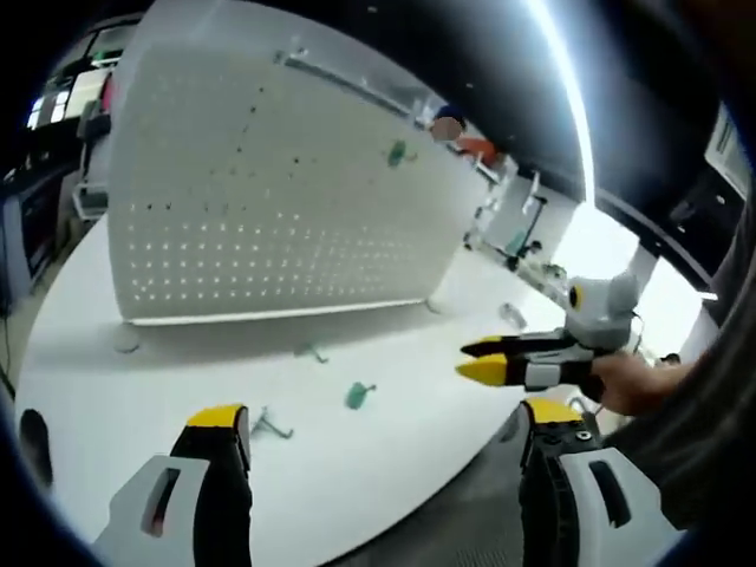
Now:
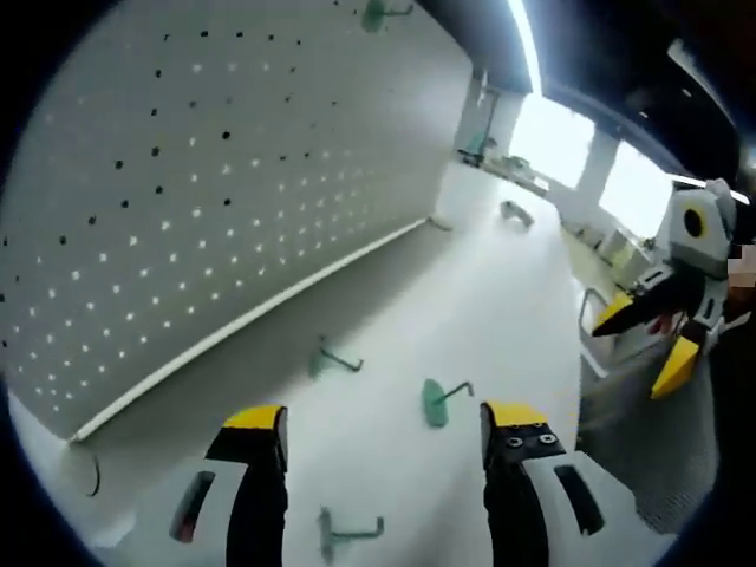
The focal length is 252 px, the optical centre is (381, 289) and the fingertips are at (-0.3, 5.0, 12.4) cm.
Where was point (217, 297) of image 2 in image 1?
[249, 295]
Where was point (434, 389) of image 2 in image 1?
[359, 387]
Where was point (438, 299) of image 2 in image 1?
[396, 350]
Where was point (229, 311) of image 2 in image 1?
[253, 306]
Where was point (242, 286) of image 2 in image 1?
[264, 296]
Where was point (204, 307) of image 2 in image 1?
[239, 297]
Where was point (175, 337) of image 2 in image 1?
[217, 304]
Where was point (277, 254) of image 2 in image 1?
[293, 286]
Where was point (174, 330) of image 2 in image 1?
[218, 300]
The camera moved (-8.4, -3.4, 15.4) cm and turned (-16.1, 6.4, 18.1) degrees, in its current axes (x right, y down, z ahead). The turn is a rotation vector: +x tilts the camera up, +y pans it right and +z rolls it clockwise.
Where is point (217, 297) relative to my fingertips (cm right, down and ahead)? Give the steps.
In image 1: (249, 295)
Lens distortion: too large to triangulate
Depth by eye ≈ 18.5 cm
Right of the camera ≈ -14.2 cm
Down from the camera ≈ 0.7 cm
Offset = (right, down, depth) - fingertips = (-14.2, 0.7, 18.5) - (-0.3, 5.0, 12.4) = (-13.9, -4.3, 6.1) cm
Would the fingertips close on that exact spot? no
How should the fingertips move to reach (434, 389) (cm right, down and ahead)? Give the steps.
In image 1: (359, 387)
Lens distortion: small
Corrected for the turn = (359, 387) rotated by (16.1, -6.4, -18.1) degrees = (352, 319)
Shift in x = 352 - 434 = -82 px
Pixels from centre = 352 - 381 = -29 px
Depth = (focal length × move right - pixels from centre × move ahead) / shift = (252 × (-8.4) - (-29) × 15.4) / (-82) = (-2116.8 - (-446.6)) / (-82) = -1670.2 / (-82) = 20.4 cm
Right of the camera ≈ 4.6 cm
Down from the camera ≈ 8.7 cm
Offset = (right, down, depth) - fingertips = (4.6, 8.7, 20.4) - (-0.3, 5.0, 12.4) = (4.9, 3.7, 8.0) cm
Would the fingertips close on that exact spot? no
